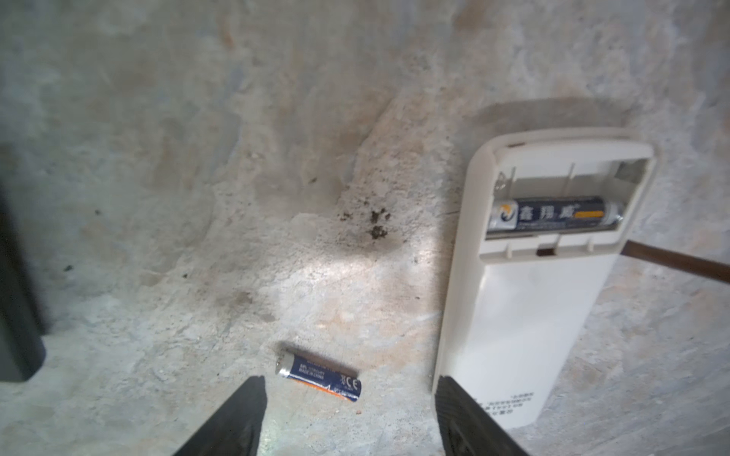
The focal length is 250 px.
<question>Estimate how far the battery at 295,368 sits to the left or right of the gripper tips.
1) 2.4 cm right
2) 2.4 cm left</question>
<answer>2)</answer>
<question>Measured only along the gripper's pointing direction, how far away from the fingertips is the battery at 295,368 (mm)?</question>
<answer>17 mm</answer>
